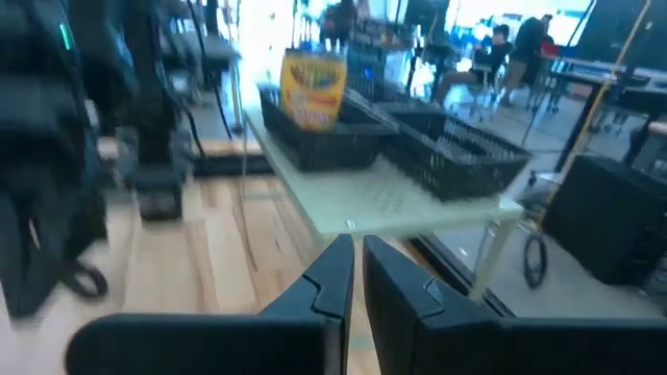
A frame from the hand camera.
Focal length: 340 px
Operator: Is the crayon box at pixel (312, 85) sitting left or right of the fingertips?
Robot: Hmm, left.
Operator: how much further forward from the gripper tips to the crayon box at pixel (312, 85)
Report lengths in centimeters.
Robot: 30.9 cm.
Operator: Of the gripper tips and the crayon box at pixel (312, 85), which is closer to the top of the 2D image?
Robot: The crayon box at pixel (312, 85) is closer to the top edge than the gripper tips.
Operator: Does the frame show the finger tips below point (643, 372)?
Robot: No.
